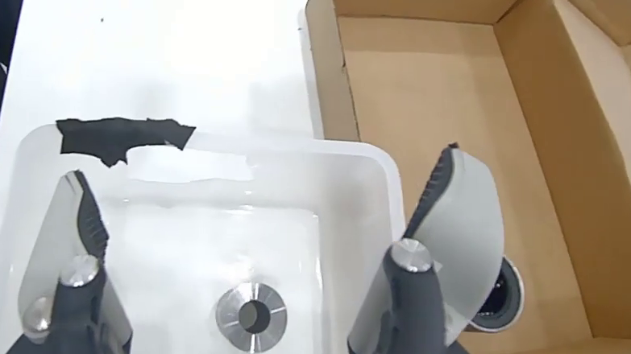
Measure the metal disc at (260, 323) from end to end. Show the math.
Real size ≈ 3.9 cm
Opposite edges: (228, 291), (278, 341)
Size in pixels = √((278 − 228)² + (341 − 291)²) = 71 px
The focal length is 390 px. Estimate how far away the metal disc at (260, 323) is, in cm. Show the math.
Depth = focal length × real size / size in pixels = 390 × 3.9 / 71 = 21.4 cm
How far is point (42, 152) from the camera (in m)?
0.196
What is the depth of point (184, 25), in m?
0.343
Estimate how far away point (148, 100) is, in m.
0.312
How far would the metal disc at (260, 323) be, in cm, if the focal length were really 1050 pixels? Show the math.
Depth = focal length × real size / size in pixels = 1050 × 3.9 / 71 = 57.7 cm
